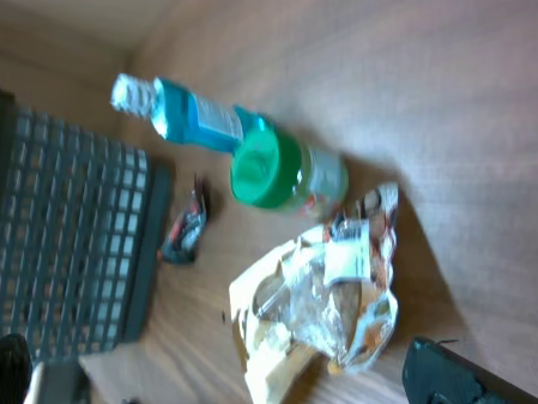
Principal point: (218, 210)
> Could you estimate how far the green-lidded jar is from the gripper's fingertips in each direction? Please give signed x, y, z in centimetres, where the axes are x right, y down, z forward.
(5.4, -6.0, 20.0)
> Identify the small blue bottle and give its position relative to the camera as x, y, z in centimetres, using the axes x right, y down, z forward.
(-2.4, -8.8, 38.2)
